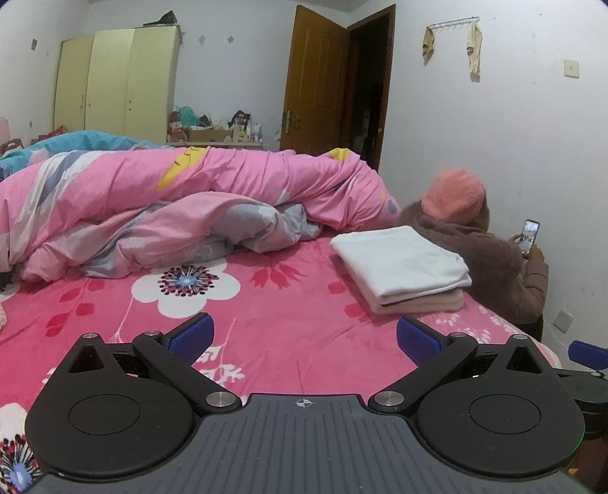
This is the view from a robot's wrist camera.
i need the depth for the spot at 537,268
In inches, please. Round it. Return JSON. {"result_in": 30}
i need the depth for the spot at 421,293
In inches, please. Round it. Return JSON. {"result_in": 20}
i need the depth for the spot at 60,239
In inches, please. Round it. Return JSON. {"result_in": 18}
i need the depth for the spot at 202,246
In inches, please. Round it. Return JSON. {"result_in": 25}
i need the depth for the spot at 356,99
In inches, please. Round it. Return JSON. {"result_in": 105}
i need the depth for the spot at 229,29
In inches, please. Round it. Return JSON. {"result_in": 78}
